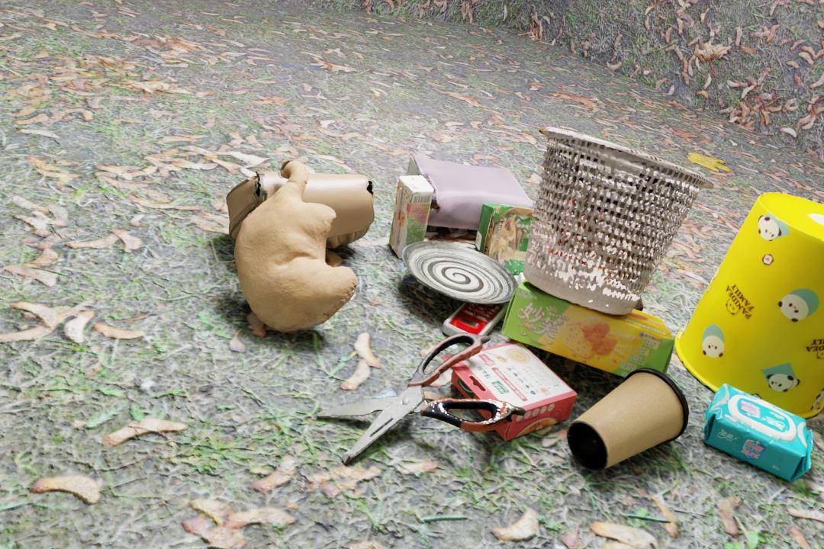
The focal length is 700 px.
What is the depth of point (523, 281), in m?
1.070
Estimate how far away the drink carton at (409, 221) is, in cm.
108.9
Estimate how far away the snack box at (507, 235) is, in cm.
115.7
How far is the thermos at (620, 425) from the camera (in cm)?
80.5
